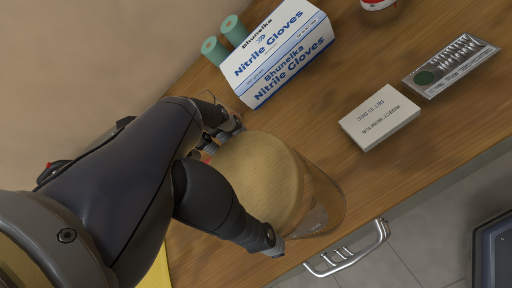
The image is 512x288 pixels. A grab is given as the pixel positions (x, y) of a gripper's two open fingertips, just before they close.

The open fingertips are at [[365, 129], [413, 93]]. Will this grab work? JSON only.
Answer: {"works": false, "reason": "finger_hits_object"}

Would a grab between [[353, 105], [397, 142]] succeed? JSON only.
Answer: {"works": true}

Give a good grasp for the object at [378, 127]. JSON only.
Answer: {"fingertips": [[359, 103], [398, 138]]}

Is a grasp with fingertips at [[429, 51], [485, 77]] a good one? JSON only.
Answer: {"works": true}

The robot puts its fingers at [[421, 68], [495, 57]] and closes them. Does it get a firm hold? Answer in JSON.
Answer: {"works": false, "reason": "too_narrow"}

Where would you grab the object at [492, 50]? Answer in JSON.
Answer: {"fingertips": [[424, 57], [471, 84]]}

